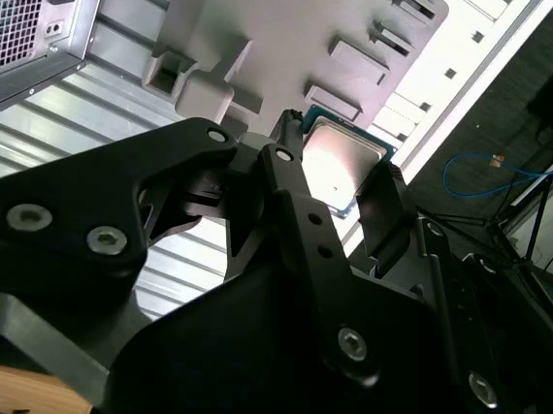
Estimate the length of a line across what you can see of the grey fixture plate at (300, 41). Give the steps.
Real size ≈ 24.6 cm
Opposite edges: (160, 41), (427, 41)
Apparent size = 427 - 160 = 267 px
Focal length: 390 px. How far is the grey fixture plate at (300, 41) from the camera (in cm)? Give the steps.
Depth = focal length * real size / apparent size = 390 * 24.6 / 267 = 35.9 cm
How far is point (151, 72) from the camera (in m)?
0.328
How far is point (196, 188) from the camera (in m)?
0.105
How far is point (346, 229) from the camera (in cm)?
47.5
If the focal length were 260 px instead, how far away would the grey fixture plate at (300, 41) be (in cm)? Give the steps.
Depth = focal length * real size / apparent size = 260 * 24.6 / 267 = 24.0 cm
